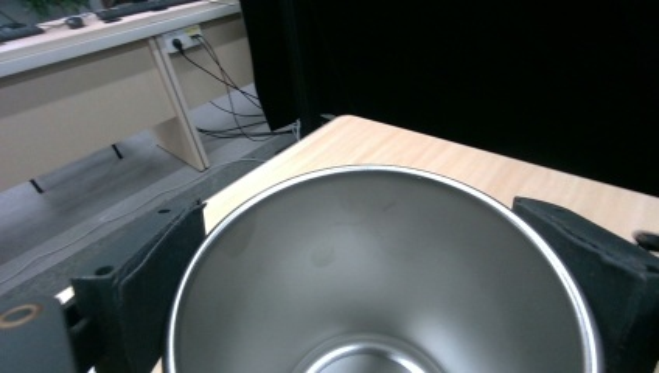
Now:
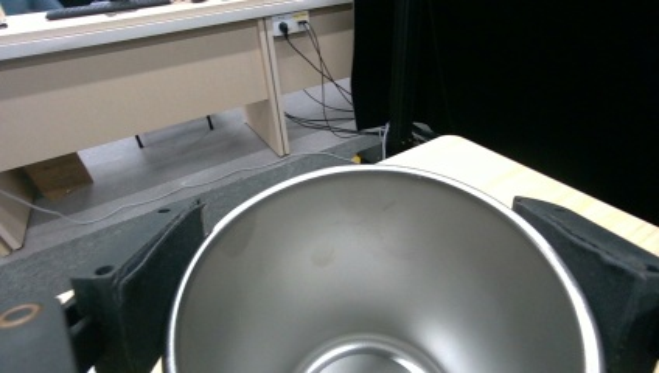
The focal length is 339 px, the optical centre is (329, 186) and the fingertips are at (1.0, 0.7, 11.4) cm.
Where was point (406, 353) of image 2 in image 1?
[295, 206]
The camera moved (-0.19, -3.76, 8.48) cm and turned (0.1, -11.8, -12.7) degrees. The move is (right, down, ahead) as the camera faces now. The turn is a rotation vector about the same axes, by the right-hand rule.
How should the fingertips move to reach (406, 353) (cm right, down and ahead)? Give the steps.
Match in image 1: (295, 206)
Lens distortion: small
Corrected for the turn = (295, 206) rotated by (-0.1, 11.8, 12.7) degrees = (361, 206)
Parallax in y = 206 - 353 = -147 px
Pixels from centre = 206 - 186 = 20 px
Depth = (focal length * move down - pixels from centre * move ahead) / parallax = (339 * (-3.76) - 20 * 8.48) / (-147) = (-1274.64 - 169.6) / (-147) = -1444.24 / (-147) = 9.8 cm
Right of the camera = (x - centre x) * depth / focal length = (406 - 329) * 9.8 / 339 = 2.2 cm
Down from the camera = (y - centre y) * depth / focal length = (353 - 186) * 9.8 / 339 = 4.8 cm
From the fingertips = (right, down, depth) - fingertips = (2.2, 4.8, 9.8) - (1.0, 0.7, 11.4) = (1.2, 4.1, -1.6) cm
Between the fingers? no
